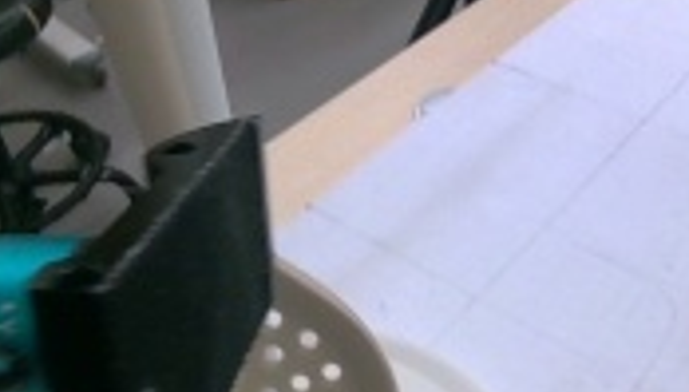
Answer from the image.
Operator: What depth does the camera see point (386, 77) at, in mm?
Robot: 671 millimeters
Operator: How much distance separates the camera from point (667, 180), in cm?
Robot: 53.1 centimeters
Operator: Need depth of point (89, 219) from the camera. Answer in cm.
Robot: 151.7 centimeters
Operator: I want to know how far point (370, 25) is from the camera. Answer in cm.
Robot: 193.9 centimeters
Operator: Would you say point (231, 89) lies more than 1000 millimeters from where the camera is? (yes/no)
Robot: Yes
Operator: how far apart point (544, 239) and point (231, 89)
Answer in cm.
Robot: 134.9 centimeters
